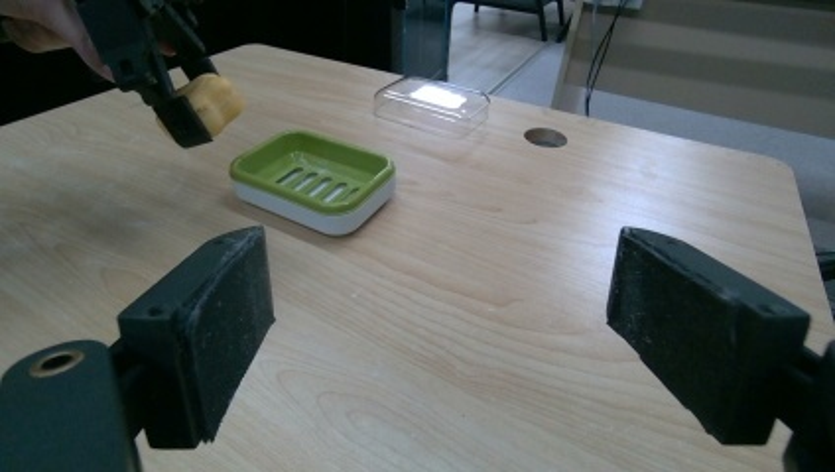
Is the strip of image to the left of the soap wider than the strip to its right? no
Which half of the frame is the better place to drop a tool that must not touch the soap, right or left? right
